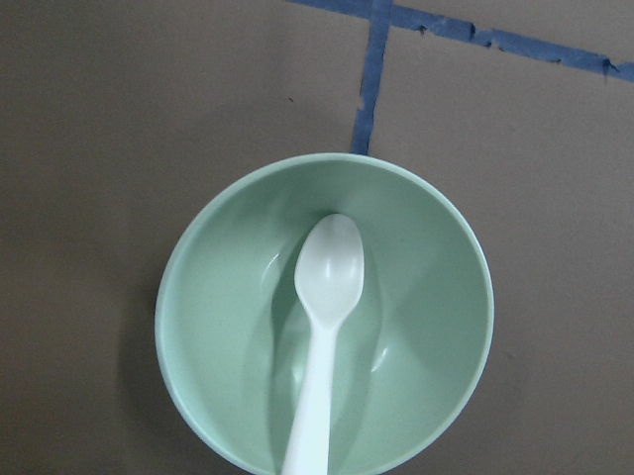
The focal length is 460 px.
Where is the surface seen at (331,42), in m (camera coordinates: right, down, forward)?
(0.007, -0.095, 0.221)

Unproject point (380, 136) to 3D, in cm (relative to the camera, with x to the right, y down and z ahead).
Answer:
(3.2, -5.2, 23.1)

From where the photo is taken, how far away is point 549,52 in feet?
0.784

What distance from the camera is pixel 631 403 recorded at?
0.905 feet

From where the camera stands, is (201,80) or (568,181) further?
(568,181)

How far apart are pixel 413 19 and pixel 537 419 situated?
23.0 centimetres

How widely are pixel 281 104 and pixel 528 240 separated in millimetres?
150

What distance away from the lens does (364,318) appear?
23.2 centimetres

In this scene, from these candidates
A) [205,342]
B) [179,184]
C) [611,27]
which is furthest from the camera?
[611,27]

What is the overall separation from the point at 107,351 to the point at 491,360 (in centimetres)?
20.2

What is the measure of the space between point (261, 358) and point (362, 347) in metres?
0.051

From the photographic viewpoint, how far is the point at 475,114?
0.237 metres

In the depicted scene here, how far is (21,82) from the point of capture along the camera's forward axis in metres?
0.202

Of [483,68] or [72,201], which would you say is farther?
[483,68]

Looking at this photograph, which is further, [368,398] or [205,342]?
[368,398]

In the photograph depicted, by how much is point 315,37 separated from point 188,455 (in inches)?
8.58

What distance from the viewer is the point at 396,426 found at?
206 millimetres

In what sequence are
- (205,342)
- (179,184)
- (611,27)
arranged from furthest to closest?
(611,27) → (179,184) → (205,342)

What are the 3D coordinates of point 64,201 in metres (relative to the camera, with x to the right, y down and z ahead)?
(-0.116, -0.018, 0.211)

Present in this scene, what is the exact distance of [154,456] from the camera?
9.18 inches

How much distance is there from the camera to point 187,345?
0.186m

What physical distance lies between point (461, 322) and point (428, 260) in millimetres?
30

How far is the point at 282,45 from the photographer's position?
217 mm
